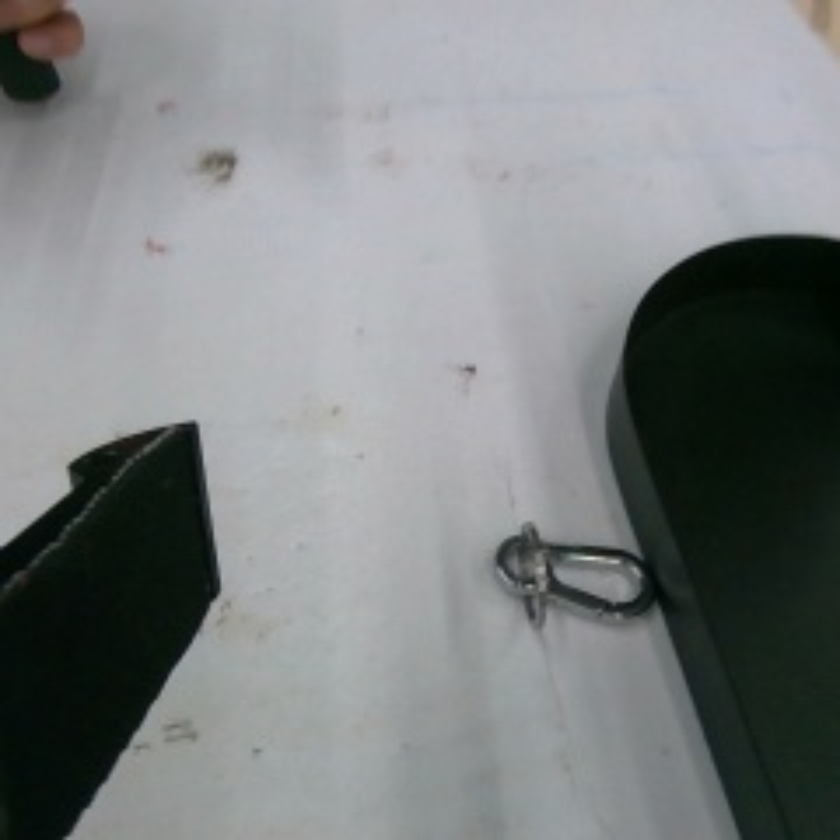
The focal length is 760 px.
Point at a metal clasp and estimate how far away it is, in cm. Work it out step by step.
Pixel: (530, 558)
Opposite edges: (498, 563), (645, 609)
Apparent size = √((645 - 498)² + (609 - 563)²) = 154 px
Real size ≈ 4.6 cm
Distance = focal length × real size / apparent size = 760 × 4.6 / 154 = 22.7 cm
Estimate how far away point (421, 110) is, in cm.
37.0
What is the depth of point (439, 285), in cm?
30.2
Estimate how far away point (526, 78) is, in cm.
39.4
